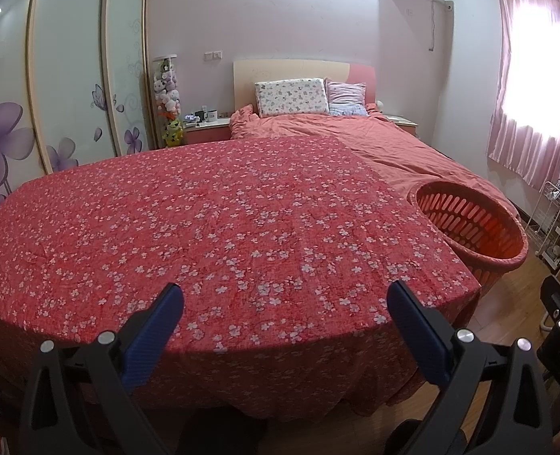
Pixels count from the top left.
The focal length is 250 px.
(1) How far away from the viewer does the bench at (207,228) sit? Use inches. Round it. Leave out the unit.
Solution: 12
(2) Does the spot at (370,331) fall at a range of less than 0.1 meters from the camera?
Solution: No
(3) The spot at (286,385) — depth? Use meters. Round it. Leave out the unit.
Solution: 0.24
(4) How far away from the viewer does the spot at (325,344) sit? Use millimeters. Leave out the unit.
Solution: 197
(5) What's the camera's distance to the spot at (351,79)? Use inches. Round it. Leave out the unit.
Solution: 83
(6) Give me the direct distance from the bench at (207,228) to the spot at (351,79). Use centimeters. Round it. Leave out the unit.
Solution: 246
